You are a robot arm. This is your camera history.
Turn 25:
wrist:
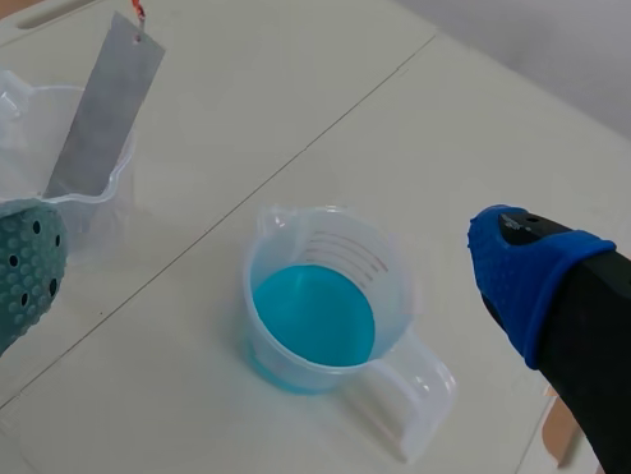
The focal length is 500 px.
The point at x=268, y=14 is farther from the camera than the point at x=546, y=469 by 0.172 m.
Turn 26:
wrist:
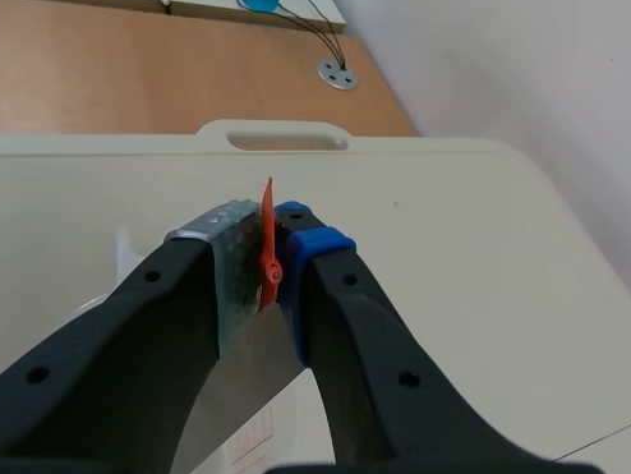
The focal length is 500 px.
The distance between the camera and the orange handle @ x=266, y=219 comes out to 0.123 m.
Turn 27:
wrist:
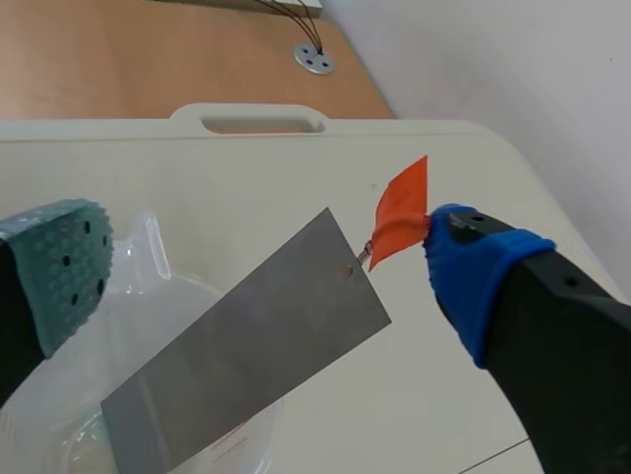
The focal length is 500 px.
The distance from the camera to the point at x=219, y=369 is 0.194 m.
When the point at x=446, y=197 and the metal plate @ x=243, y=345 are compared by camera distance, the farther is the point at x=446, y=197.
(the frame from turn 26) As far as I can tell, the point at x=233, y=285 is 0.113 m from the camera.
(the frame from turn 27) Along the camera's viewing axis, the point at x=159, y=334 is 0.213 m out.
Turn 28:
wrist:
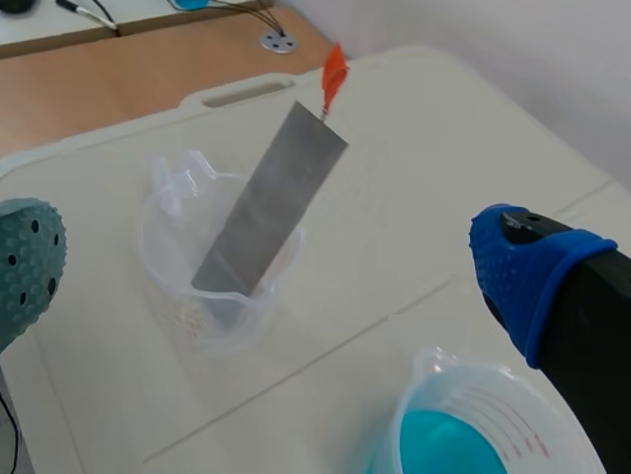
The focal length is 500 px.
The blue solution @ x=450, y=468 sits 0.292 m from the camera.
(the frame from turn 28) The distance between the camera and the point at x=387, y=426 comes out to 0.324 m.
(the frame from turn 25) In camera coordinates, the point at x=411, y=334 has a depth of 0.268 m.
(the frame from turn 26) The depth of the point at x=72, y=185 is 0.298 m.
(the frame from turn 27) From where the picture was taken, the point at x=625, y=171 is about 0.546 m away.
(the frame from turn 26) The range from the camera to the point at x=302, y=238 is 0.106 m.
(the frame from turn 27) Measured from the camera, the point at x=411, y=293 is 0.350 m away.
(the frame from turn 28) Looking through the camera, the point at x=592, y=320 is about 0.081 m away.
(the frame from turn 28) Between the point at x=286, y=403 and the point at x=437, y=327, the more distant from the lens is the point at x=437, y=327.
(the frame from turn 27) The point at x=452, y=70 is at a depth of 0.724 m.
